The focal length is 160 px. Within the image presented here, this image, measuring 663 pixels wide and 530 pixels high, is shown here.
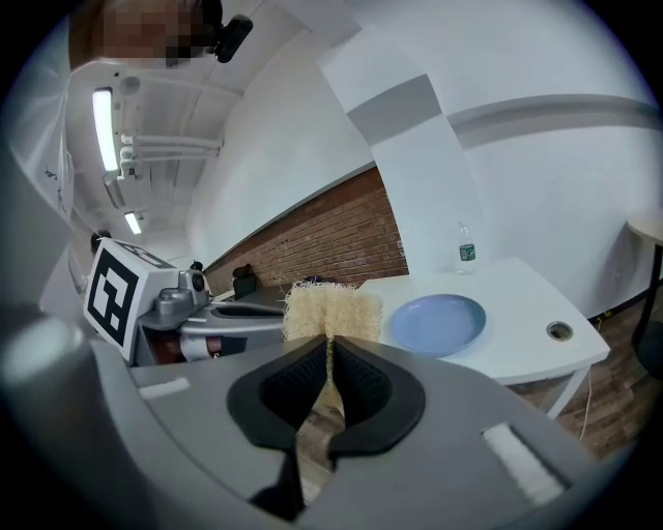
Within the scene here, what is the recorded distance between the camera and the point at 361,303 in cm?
11.5

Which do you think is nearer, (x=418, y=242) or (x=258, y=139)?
(x=418, y=242)

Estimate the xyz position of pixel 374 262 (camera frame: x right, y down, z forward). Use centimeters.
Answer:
(30.7, 3.1, 108.8)

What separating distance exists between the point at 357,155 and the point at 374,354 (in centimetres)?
98.4

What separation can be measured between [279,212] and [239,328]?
1.320 metres

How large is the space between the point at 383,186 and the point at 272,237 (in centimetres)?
121.7

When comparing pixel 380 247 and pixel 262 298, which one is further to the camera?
pixel 262 298

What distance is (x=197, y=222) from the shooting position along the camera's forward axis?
2.708 metres

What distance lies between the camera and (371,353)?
0.076 m

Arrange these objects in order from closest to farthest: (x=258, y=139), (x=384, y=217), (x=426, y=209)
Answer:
(x=426, y=209) < (x=384, y=217) < (x=258, y=139)

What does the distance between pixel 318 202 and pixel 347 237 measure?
14.50 inches

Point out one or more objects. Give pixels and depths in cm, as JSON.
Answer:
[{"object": "sponge", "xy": [328, 311], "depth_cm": 11.3}]

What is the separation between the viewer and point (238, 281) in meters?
2.020

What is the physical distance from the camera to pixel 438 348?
0.287 m

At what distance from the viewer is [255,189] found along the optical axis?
137.2 centimetres

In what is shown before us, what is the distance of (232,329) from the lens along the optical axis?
88 millimetres

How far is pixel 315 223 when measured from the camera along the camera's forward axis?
1272 millimetres

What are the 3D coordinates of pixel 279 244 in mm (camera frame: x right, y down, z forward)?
(-553, -141, 1599)
